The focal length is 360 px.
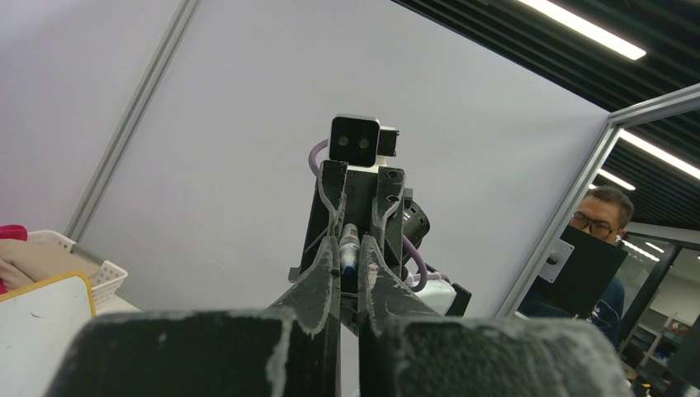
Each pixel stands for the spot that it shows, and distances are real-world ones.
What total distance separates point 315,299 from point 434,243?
0.779 m

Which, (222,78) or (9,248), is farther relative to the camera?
(222,78)

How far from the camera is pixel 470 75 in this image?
816 millimetres

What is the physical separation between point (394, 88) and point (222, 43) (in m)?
0.433

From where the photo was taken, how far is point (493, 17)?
254.2 centimetres

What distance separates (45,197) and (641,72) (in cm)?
304.1

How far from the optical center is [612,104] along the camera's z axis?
2646 millimetres

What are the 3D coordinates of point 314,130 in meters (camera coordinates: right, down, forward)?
(-0.097, -0.166, 0.853)

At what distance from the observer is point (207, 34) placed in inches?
34.14

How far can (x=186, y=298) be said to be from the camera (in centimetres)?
89.4

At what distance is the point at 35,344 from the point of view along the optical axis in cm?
37.5

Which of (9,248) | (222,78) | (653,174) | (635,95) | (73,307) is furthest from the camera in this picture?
(653,174)

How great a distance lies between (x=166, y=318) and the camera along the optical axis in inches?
1.35

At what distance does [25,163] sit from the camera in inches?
33.40

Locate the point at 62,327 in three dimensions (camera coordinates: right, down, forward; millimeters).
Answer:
(-340, 148, 409)

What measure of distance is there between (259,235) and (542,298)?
76.1 centimetres

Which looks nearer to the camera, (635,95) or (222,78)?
(222,78)
